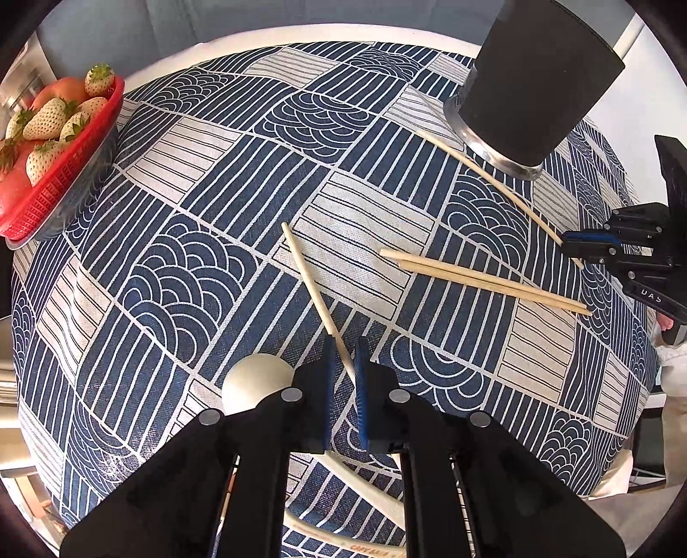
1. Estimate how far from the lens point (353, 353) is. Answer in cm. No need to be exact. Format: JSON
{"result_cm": 13}
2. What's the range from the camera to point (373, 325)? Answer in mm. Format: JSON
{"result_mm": 134}
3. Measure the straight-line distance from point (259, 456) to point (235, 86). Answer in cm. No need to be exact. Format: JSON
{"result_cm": 27}
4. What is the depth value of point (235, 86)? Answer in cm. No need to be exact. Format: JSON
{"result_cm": 18}
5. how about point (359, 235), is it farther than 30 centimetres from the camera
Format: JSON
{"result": false}
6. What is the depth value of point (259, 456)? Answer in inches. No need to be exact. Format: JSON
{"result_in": 2}
